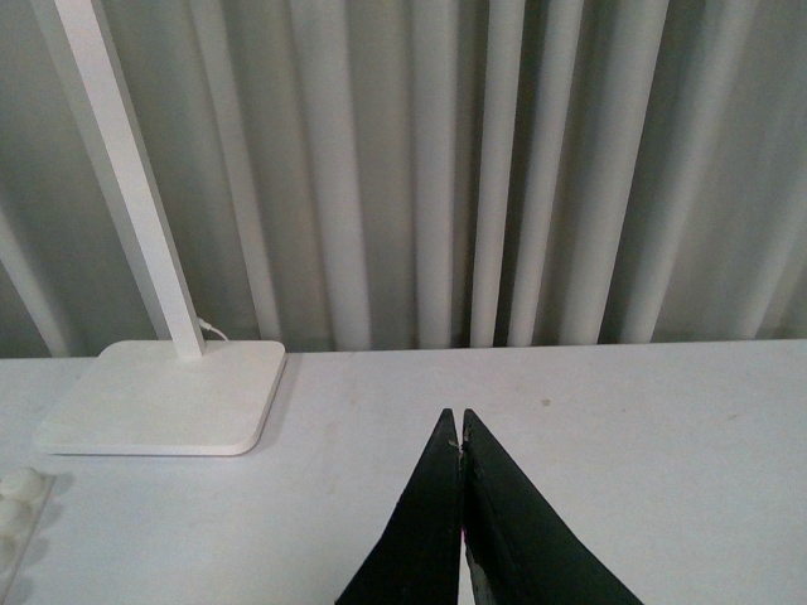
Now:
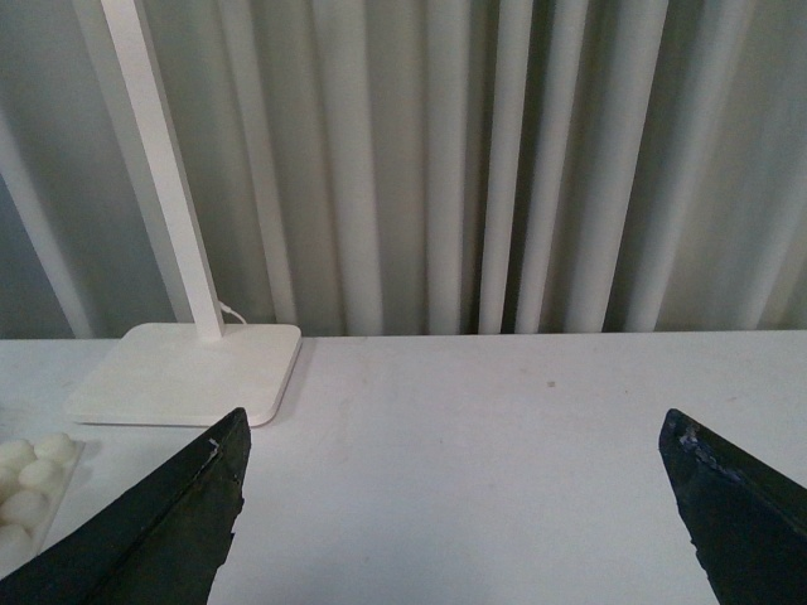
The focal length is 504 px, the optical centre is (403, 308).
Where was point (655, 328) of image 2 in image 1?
[652, 338]
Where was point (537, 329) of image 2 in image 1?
[531, 341]
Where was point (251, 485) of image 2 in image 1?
[232, 523]
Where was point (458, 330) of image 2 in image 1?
[449, 343]
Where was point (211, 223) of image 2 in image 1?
[188, 234]
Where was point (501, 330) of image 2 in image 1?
[493, 343]
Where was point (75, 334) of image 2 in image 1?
[49, 351]
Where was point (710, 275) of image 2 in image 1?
[709, 282]
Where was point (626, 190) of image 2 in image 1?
[623, 199]
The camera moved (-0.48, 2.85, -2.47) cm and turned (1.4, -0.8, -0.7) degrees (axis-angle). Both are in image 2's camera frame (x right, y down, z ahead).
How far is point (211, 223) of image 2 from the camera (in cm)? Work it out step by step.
Match in image 1: (188, 234)
Lens distortion: small
With the camera's turn undone = (188, 234) rotated by (-1.4, 0.8, 0.7) degrees = (198, 244)
Disparity in y = 244 - 223 = 21 px
Pixels from centre = 244 - 308 = -64 px
Depth = (focal length * move down - pixels from centre * move ahead) / disparity = (504 * 2.85 - (-64) * (-2.47)) / 21 = (1436.4 - 158.08) / 21 = 1278.32 / 21 = 60.9 cm
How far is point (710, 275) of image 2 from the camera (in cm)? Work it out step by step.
Match in image 1: (709, 282)
Lens distortion: small
With the camera's turn undone = (709, 282) rotated by (-1.4, 0.8, 0.7) degrees = (719, 298)
Disparity in y = 298 - 275 = 23 px
Pixels from centre = 298 - 308 = -10 px
Depth = (focal length * move down - pixels from centre * move ahead) / disparity = (504 * 2.85 - (-10) * (-2.47)) / 23 = (1436.4 - 24.7) / 23 = 1411.7 / 23 = 61.4 cm
